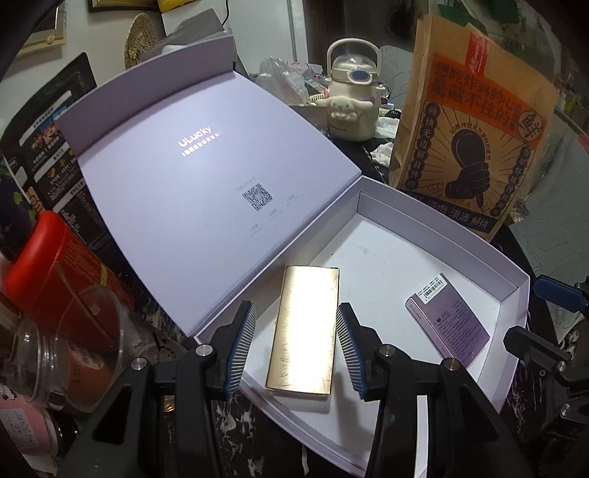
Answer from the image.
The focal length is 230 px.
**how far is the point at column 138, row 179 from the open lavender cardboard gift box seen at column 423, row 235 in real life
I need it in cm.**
~28.1cm

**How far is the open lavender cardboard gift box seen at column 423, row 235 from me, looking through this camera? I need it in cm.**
Approximately 21.4cm.

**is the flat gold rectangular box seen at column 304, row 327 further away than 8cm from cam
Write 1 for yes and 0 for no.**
1

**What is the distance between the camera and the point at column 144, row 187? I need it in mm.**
I'd say 152mm.

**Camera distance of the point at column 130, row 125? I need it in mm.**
The point at column 130, row 125 sits about 161mm away.

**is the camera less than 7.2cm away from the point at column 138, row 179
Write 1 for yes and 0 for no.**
0

